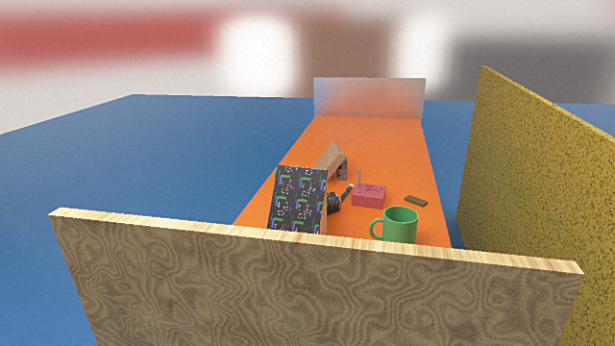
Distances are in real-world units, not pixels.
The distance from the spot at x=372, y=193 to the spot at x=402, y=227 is 10.7 inches.
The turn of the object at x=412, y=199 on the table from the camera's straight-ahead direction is 43°.
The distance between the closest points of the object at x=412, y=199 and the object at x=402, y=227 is 7.2 inches.
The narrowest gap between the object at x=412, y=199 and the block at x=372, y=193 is 2.3 inches.
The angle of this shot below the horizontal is 24°.
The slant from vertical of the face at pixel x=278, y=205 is 35°.
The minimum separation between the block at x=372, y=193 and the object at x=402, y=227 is 5.4 inches.
